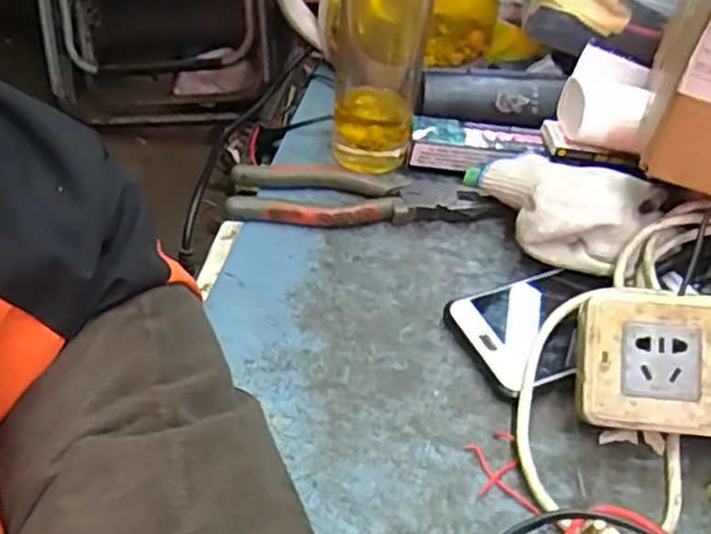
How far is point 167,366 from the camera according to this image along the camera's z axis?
0.299m

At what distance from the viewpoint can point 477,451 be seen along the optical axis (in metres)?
0.383

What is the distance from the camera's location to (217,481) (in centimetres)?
25.3

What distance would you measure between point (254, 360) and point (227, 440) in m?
0.143

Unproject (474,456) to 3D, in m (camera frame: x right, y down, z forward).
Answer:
(0.061, 0.098, 0.381)

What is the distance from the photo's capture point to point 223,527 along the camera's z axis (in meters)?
0.239

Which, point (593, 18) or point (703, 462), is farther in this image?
point (593, 18)

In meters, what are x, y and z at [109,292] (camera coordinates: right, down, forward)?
(-0.103, 0.011, 0.302)

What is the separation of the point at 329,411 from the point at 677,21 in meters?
0.410

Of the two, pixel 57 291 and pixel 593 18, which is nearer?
pixel 57 291

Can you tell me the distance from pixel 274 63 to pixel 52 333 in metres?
1.561

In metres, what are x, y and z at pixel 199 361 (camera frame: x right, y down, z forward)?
(-0.069, 0.042, 0.320)

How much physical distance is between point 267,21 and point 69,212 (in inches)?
59.68

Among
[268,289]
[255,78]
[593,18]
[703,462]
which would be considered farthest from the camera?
[255,78]

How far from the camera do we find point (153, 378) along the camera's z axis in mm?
291

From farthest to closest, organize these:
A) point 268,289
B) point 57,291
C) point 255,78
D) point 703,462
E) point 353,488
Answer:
point 255,78 → point 268,289 → point 703,462 → point 353,488 → point 57,291

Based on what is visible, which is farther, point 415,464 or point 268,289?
point 268,289

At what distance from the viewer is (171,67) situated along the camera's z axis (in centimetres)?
198.8

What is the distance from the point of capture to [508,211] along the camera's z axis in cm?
52.0

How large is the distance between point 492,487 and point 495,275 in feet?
0.526

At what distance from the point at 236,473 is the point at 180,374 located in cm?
5.9

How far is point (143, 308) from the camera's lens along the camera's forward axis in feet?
1.032

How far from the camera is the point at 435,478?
14.56 inches
